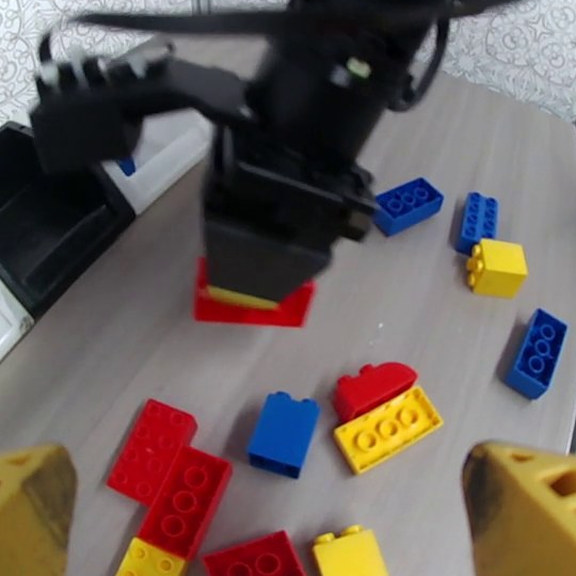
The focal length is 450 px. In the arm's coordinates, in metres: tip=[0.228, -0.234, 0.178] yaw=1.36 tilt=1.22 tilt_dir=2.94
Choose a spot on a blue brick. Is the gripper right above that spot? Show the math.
Blue brick: pixel (282, 435)
Spot straight below the gripper: (274, 542)
Gap right in the picture: about 0.005 m
Gap up in the picture: about 0.060 m
Picture right, in the arm's axes = (cos(yaw), sin(yaw)) = (cos(1.36), sin(1.36)) = (0.209, 0.978)
Picture up, in the arm's axes = (-sin(yaw), cos(yaw)) = (-0.978, 0.209)
Move = gap right * picture right + gap up * picture up = 0.005 * (0.209, 0.978) + 0.060 * (-0.978, 0.209) = (-0.058, 0.017) m
Target = tip + move = (0.228, -0.234) + (-0.058, 0.017) = (0.170, -0.217) m
Distance to move = sqrt((-0.058)^2 + 0.017^2) = 0.060 m
Lined up (within 0.02 m)? 0.060 >= 0.02, so no
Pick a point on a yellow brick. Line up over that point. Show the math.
Yellow brick: pixel (388, 429)
Spot straight below the gripper: (274, 542)
Gap right in the picture: about 0.072 m
Gap up in the picture: about 0.069 m
Picture right, in the arm's axes = (cos(yaw), sin(yaw)) = (cos(1.36), sin(1.36)) = (0.209, 0.978)
Picture up, in the arm's axes = (-sin(yaw), cos(yaw)) = (-0.978, 0.209)
Move = gap right * picture right + gap up * picture up = 0.072 * (0.209, 0.978) + 0.069 * (-0.978, 0.209) = (-0.052, 0.085) m
Target = tip + move = (0.228, -0.234) + (-0.052, 0.085) = (0.176, -0.149) m
Distance to move = sqrt((-0.052)^2 + 0.085^2) = 0.100 m
Lined up before the move (within 0.02 m)? 0.100 >= 0.02, so no
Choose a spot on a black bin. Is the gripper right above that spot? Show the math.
Black bin: pixel (38, 226)
Spot straight below the gripper: (274, 542)
Gap right in the picture: about -0.218 m
Gap up in the picture: about 0.258 m
Picture right, in the arm's axes = (cos(yaw), sin(yaw)) = (cos(1.36), sin(1.36)) = (0.209, 0.978)
Picture up, in the arm's axes = (-sin(yaw), cos(yaw)) = (-0.978, 0.209)
Move = gap right * picture right + gap up * picture up = -0.218 * (0.209, 0.978) + 0.258 * (-0.978, 0.209) = (-0.298, -0.159) m
Target = tip + move = (0.228, -0.234) + (-0.298, -0.159) = (-0.070, -0.393) m
Distance to move = sqrt((-0.298)^2 + (-0.159)^2) = 0.338 m
Lined up (within 0.02 m)? 0.338 >= 0.02, so no
